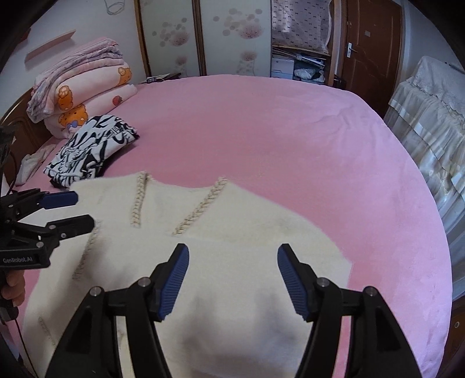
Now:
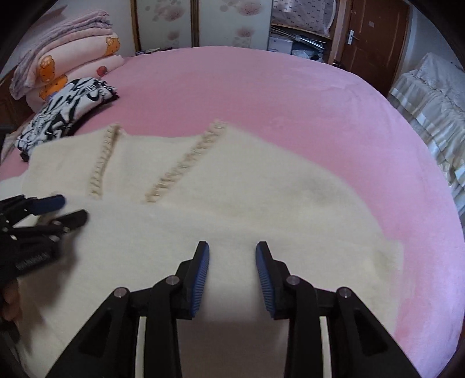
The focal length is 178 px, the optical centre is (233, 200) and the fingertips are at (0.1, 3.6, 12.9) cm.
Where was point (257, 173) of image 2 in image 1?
[247, 216]
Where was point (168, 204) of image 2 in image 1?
[190, 235]
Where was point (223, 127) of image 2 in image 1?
[224, 183]
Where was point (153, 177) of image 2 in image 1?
[179, 217]
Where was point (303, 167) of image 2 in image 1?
[277, 211]
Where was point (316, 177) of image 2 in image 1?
[284, 217]
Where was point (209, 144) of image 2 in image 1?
[215, 196]
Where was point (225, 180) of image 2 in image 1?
[226, 221]
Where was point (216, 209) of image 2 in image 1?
[220, 239]
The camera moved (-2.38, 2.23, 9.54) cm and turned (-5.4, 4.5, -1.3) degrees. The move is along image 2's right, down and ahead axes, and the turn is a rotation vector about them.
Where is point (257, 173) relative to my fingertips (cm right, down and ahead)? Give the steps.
Match in image 1: (247, 216)
Lens distortion: small
Corrected for the turn = (247, 216) rotated by (5.4, -4.5, 1.3) degrees = (233, 199)
Shift in y = 199 - 173 = 26 px
Pixels from centre = 199 - 200 = -1 px
Depth = (focal length × move down - pixels from centre × move ahead) / shift = (178 × 2.23 - (-1) × 9.54) / 26 = (396.94 - (-9.54)) / 26 = 406.48 / 26 = 15.6 cm
Right of the camera = (x - centre x) × depth / focal length = (257 - 233) × 15.6 / 178 = 2.1 cm
Down from the camera = (y - centre y) × depth / focal length = (173 - 200) × 15.6 / 178 = -2.4 cm
Offset = (right, down, depth) - fingertips = (2.1, -2.4, 15.6) - (0.1, 3.6, 12.9) = (2.0, -6.0, 2.7) cm
Between the fingers? no
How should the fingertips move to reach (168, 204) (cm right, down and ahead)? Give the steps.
Match in image 1: (190, 235)
Lens distortion: too large to triangulate
Depth by eye ≈ 14.4 cm
Right of the camera ≈ -5.5 cm
Down from the camera ≈ 0.4 cm
Offset = (right, down, depth) - fingertips = (-5.5, 0.4, 14.4) - (0.1, 3.6, 12.9) = (-5.6, -3.2, 1.5) cm
Between the fingers? no
